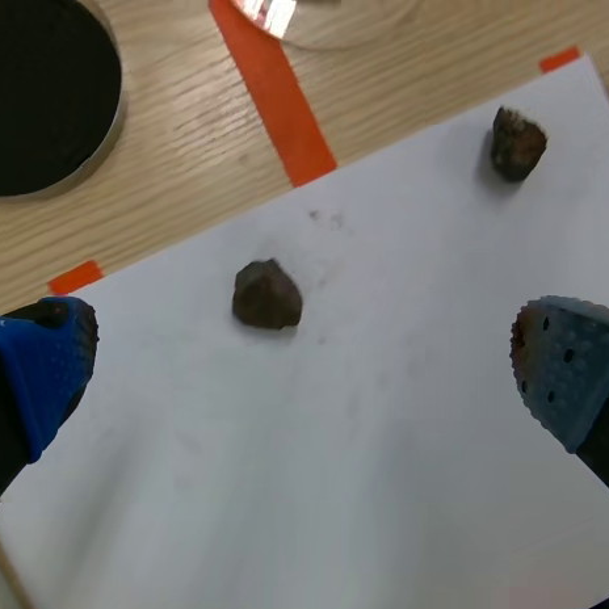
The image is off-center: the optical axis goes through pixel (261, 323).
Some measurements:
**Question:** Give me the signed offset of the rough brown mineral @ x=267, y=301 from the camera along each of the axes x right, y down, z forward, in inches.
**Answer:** (0.1, -0.3, 7.3)

